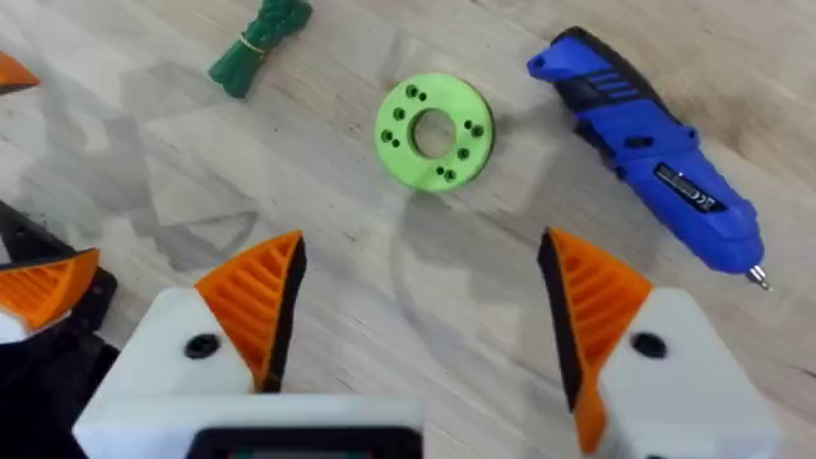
- From the image, estimate how long the blue screwdriver really is. Measure in metres. No need to be exact.
- 0.20 m.
- Not the pixel distance, the real one: how far is the blue screwdriver seen at (650, 145) from the dark green vegetable seen at (260, 46), in metres? No need to be exact.
- Close to 0.30 m.
- How far from the camera would you say the dark green vegetable is, in metres? No need to be exact.
- 0.37 m or so.
